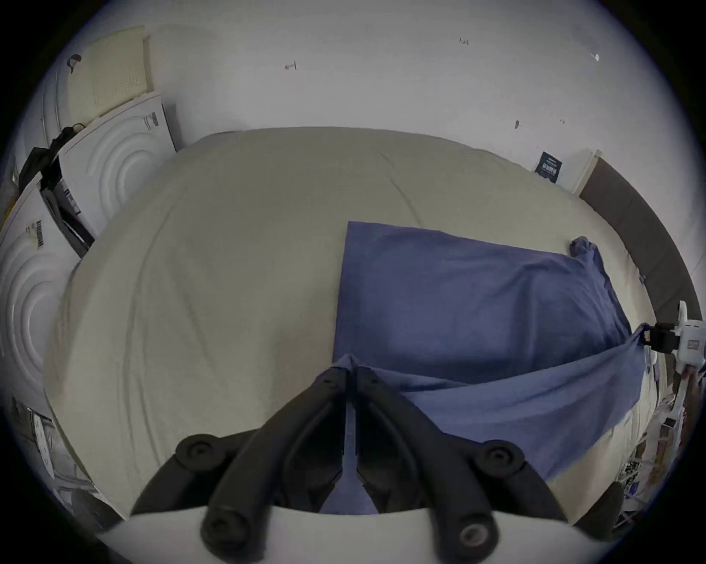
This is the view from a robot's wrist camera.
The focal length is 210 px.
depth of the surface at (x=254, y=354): 6.5 in
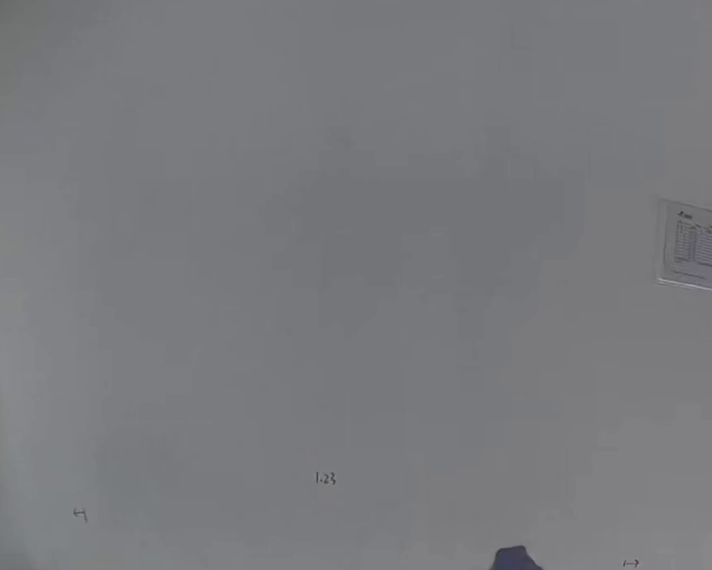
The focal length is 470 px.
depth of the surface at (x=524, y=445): 29.8 in
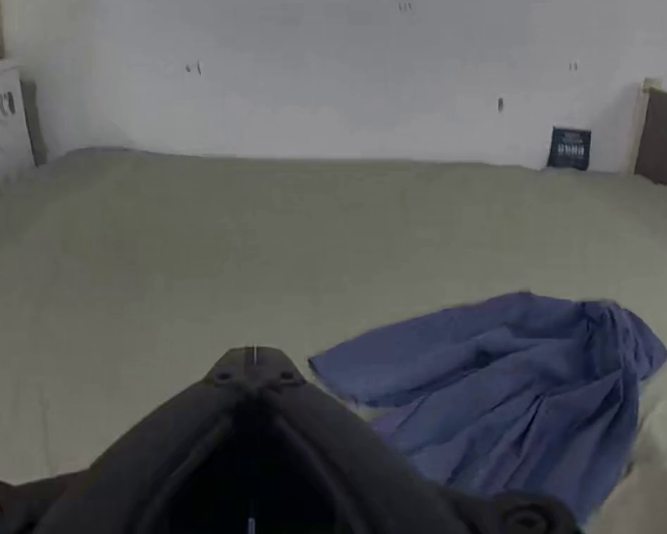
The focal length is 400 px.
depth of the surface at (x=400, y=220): 32.1 in
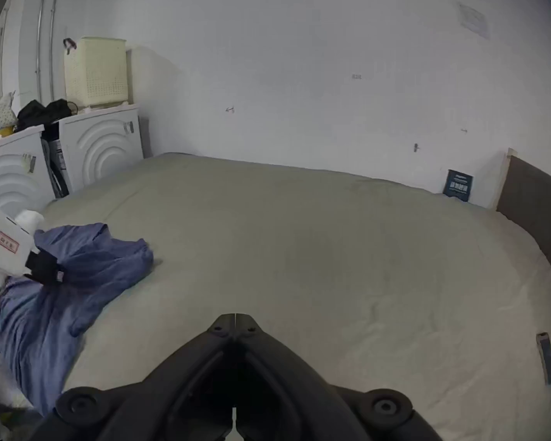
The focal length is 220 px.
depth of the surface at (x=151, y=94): 43.9 in
